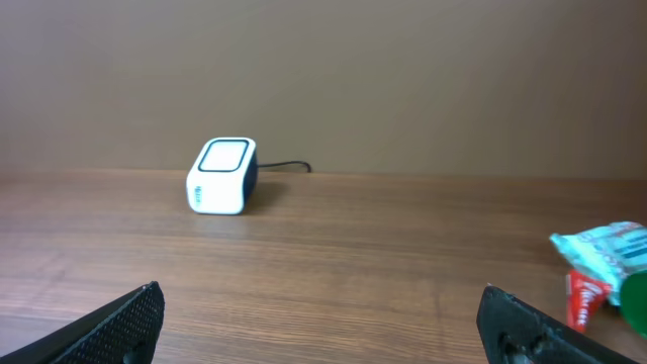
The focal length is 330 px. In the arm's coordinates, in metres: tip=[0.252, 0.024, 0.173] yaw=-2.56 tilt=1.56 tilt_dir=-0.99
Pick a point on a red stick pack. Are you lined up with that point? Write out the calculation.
Red stick pack: at (589, 291)
Spot straight below the gripper: below the image
Gap right in the image ≈ 0.253 m
Gap up in the image ≈ 0.168 m
Image right, in the arm's axes = (cos(yaw), sin(yaw)) = (cos(-2.56), sin(-2.56)) = (-0.836, -0.549)
Image up, in the arm's axes = (-sin(yaw), cos(yaw)) = (0.549, -0.836)
Move = gap right × image right + gap up × image up = 0.253 × (-0.836, -0.549) + 0.168 × (0.549, -0.836) = (-0.119, -0.279) m
Target = tip + move = (0.252, 0.024) + (-0.119, -0.279) = (0.133, -0.255) m
Length of the move = √((-0.119)² + (-0.279)²) = 0.303 m
Lined up (within 0.02 m)? 0.303 ≥ 0.02, so no
